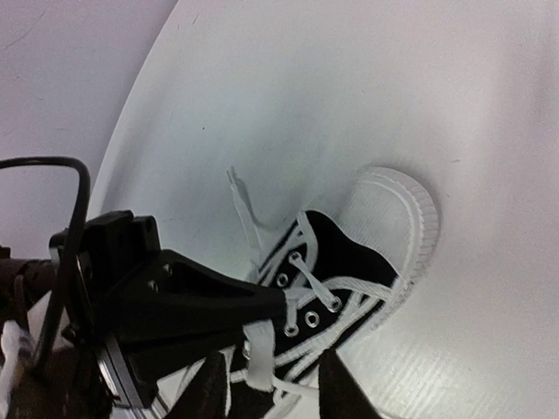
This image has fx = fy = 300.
If we only count the gripper's forward direction, how far is the shoe near (354, 253) from the fingertips? Round it. Spell it out. three inches
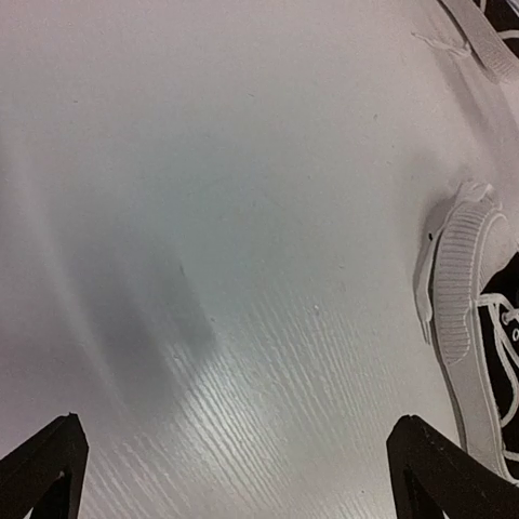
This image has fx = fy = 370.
If we only count the gripper's forward direction, how far is the shoe near (482, 283) from the fingertips? Round it. Spell it out. five inches
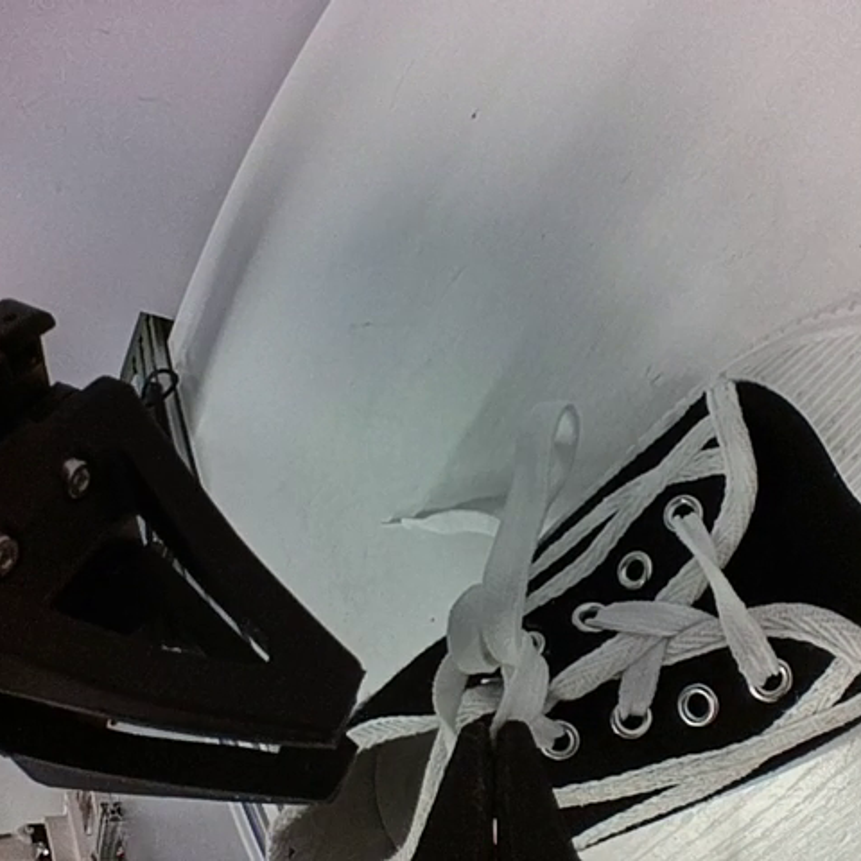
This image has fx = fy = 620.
If we only count the gripper's forward direction, how far is the shoe from the fingertips? Round it. Spell it out. one inch
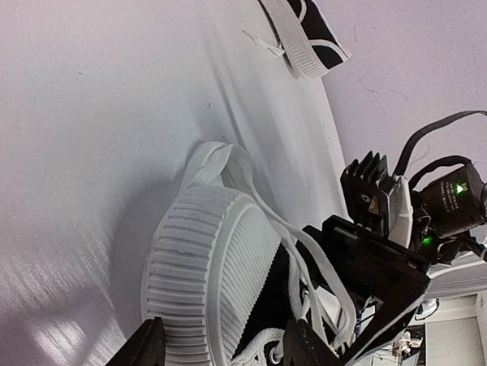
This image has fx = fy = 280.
If we only count the gripper's forward direction, how far is the shoe near (313, 49) from the fingertips? Round it. Spell it out. twelve inches
